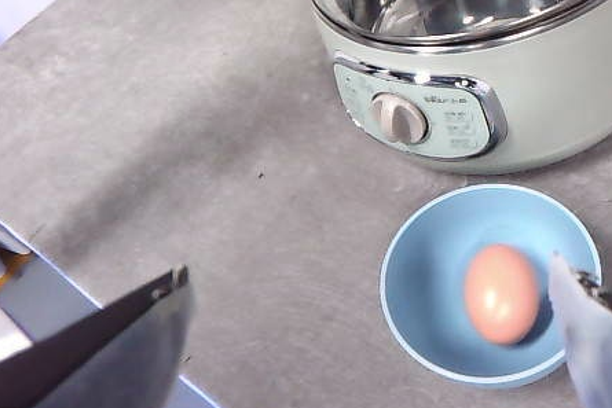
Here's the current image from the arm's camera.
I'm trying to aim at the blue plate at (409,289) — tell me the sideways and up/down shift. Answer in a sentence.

That's 2.0 cm right and 13.3 cm down.

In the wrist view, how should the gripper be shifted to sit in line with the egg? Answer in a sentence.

Adjust 7.1 cm right and 12.4 cm down.

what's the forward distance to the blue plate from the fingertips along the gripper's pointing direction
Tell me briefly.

Still 20.3 cm.

